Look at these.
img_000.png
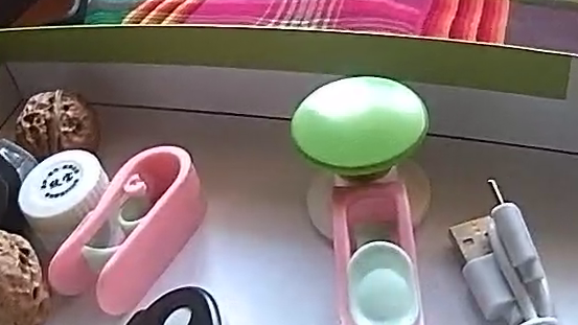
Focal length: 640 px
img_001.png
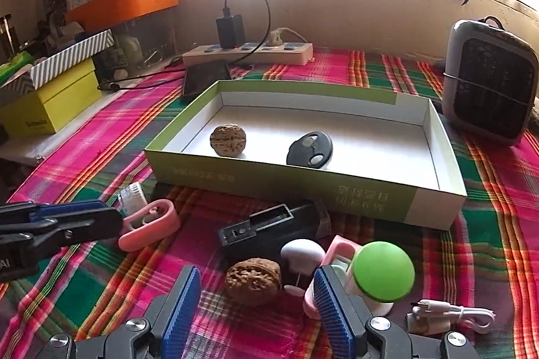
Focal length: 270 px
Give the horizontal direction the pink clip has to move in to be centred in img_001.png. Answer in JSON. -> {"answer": "right"}
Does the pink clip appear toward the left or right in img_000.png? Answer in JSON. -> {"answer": "left"}
